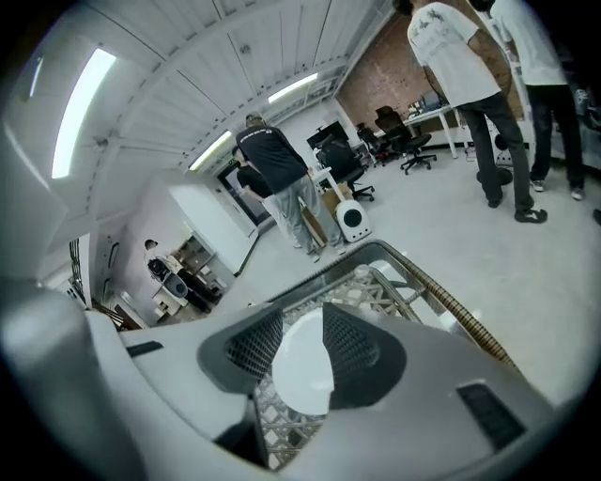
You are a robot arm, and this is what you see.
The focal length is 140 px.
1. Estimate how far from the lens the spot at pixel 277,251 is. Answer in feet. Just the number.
8.9
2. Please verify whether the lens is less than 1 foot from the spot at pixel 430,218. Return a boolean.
false
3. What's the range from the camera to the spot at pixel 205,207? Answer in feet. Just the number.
10.2
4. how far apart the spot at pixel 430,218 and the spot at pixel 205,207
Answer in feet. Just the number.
13.8
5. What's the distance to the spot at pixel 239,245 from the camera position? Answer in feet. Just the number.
11.9
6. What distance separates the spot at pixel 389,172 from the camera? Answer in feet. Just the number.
8.3
